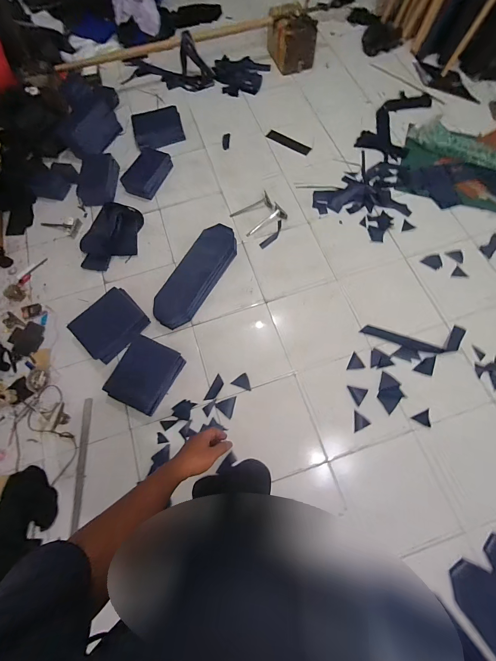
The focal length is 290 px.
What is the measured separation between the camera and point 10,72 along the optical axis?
1692 mm

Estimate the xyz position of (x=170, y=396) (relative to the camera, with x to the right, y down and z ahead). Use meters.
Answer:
(-0.365, 0.308, 1.354)

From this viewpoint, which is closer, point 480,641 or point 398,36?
point 480,641

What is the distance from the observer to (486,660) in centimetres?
99.9

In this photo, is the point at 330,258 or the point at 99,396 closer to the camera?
the point at 99,396

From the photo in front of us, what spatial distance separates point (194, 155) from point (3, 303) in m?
1.38

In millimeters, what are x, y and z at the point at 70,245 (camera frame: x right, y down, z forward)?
(-1000, -482, 1627)

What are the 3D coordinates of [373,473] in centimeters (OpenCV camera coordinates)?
(54.2, 61.4, 124.1)

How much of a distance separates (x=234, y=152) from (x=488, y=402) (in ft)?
6.35

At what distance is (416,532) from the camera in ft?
3.81

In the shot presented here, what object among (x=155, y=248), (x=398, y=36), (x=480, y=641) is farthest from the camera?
(x=398, y=36)

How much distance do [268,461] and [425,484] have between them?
66.3cm

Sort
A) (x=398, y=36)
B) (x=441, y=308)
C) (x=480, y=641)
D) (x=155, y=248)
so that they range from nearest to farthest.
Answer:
(x=480, y=641)
(x=441, y=308)
(x=155, y=248)
(x=398, y=36)

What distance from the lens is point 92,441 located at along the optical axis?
4.284ft

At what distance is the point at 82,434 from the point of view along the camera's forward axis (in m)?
1.31

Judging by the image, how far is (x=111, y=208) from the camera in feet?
5.45

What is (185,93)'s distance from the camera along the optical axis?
1.98 meters

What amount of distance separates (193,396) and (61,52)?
92.87 inches

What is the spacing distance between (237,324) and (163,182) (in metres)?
1.02

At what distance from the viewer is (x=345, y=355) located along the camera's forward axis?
139.8 cm

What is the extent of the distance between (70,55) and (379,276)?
2.44 meters

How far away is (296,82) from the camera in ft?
6.46

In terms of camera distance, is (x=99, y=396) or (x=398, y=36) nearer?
(x=99, y=396)
